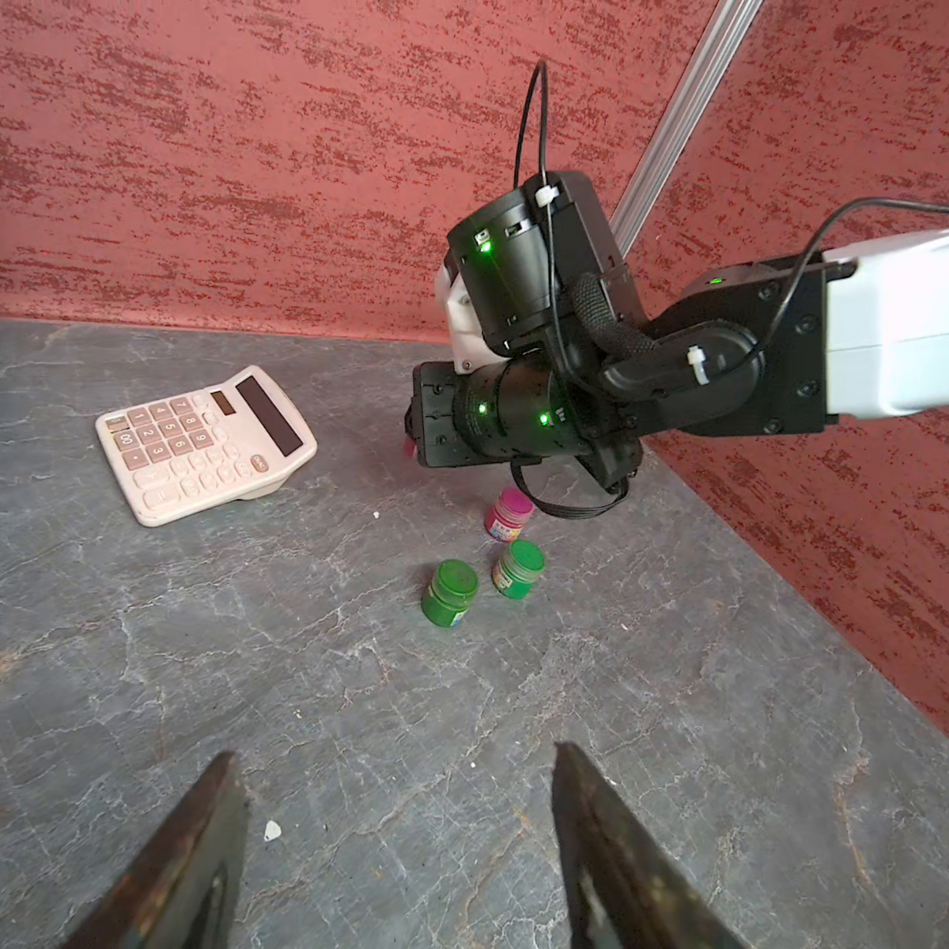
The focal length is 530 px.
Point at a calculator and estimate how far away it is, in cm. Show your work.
Position in the image: (199, 449)
Edges: (115, 476), (300, 416)
Size in the image = √((300 - 115)² + (476 - 416)²) = 194 px
Physical size ≈ 14.7 cm
Distance from the camera = focal length × physical size / size in the image = 530 × 14.7 / 194 = 40.2 cm
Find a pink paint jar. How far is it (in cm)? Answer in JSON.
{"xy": [510, 512], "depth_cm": 47.6}
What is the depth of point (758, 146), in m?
0.650
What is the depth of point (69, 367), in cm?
47.8
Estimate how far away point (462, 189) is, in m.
0.652
